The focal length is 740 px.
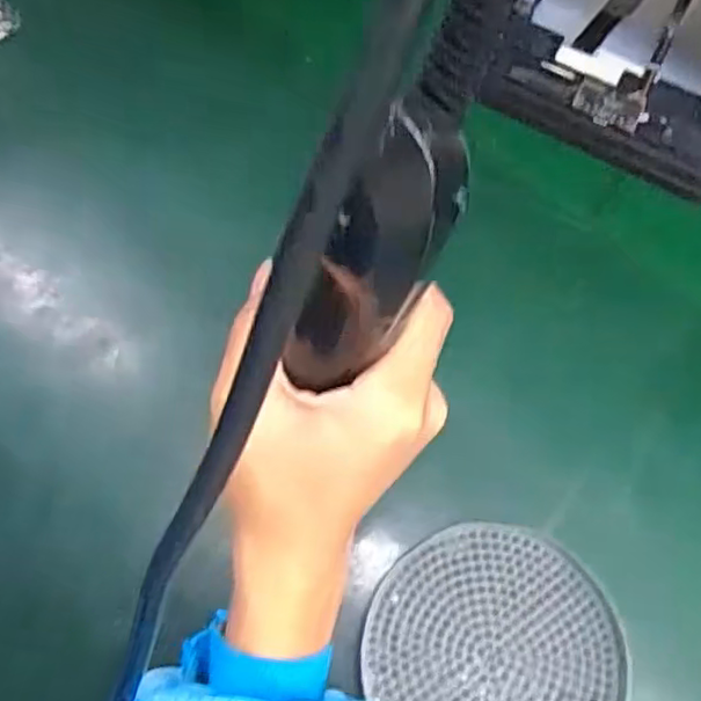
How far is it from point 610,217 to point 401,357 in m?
0.239

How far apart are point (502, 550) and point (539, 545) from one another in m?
0.017

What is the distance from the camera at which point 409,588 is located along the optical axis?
0.334 m

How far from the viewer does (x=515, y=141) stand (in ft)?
1.364

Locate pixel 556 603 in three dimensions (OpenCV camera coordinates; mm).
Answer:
(93, 115, 333)

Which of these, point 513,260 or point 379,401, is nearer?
point 379,401

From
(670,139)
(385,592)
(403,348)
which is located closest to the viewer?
(403,348)

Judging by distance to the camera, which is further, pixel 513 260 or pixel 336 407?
pixel 513 260

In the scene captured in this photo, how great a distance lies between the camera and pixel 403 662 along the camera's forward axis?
325mm

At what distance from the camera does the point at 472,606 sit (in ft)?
1.092

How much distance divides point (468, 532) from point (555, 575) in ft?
0.142

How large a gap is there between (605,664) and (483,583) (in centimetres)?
6.2

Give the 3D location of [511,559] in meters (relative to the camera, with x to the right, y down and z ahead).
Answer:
(0.074, 0.096, 0.338)

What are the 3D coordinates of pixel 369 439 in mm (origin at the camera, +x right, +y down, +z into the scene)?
(6, 29, 237)

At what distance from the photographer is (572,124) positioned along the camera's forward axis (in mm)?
409

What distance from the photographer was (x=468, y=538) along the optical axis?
0.342m

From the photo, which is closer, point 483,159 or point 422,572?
point 422,572

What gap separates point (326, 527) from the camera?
0.253m

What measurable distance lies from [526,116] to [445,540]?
240 mm

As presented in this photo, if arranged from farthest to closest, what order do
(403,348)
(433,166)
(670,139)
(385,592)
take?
(670,139), (385,592), (403,348), (433,166)

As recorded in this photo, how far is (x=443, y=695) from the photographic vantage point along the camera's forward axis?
321mm

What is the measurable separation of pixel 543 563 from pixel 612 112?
24.4 centimetres

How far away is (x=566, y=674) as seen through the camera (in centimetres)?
32.4
